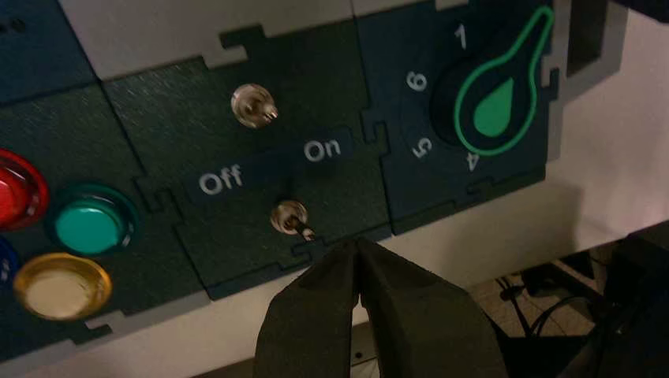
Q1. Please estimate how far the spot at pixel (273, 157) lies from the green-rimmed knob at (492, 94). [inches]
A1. Somewhere around 3.9 inches.

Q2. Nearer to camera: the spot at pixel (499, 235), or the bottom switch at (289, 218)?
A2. That would be the bottom switch at (289, 218).

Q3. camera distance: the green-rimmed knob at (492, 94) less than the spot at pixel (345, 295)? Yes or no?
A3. No.

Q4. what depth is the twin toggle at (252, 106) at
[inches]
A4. The twin toggle at (252, 106) sits about 5.5 inches away.

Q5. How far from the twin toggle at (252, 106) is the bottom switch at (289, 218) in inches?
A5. It's about 2.1 inches.

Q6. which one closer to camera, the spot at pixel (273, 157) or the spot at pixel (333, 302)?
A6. The spot at pixel (333, 302) is closest.

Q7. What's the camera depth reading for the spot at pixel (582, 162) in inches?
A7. I'd say 12.9 inches.

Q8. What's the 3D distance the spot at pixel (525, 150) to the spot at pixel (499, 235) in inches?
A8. They're about 6.5 inches apart.

